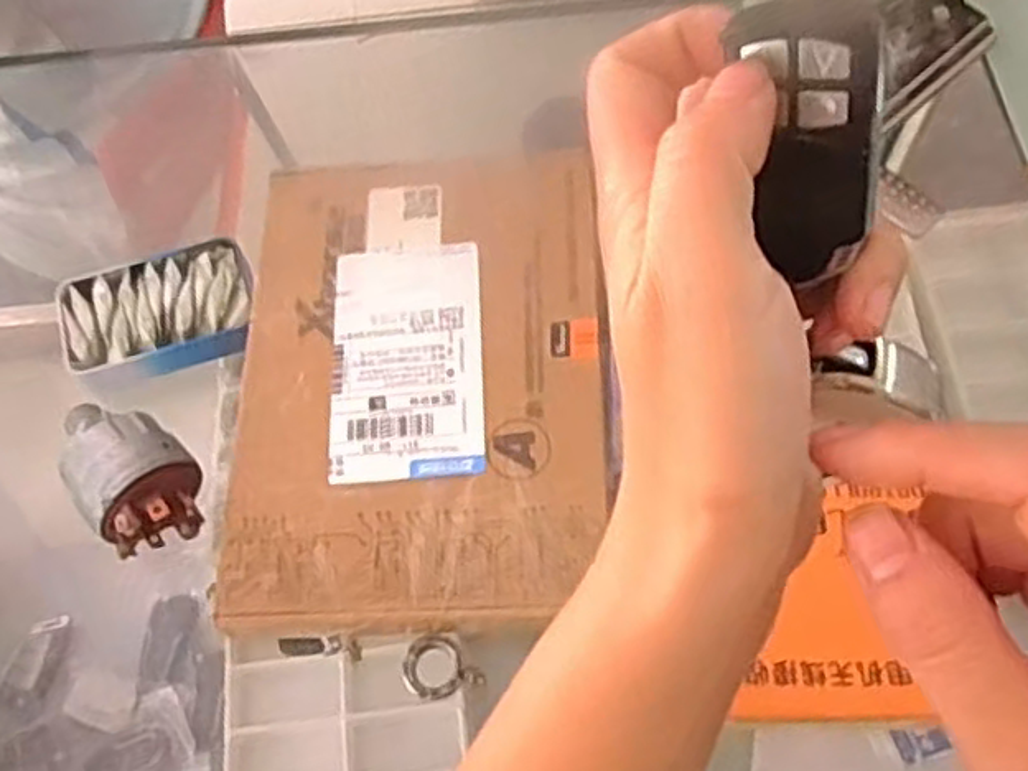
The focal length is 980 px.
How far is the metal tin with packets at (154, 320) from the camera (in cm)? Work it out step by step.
Opposite edges: (61, 344), (252, 288)
Physical size ≈ 10.7 cm
Size in the image = √((252 − 61)² + (344 − 288)²) = 199 px
Distance from the camera = focal length × physical size ÷ size in the image = 980 × 10.7 ÷ 199 = 52.7 cm
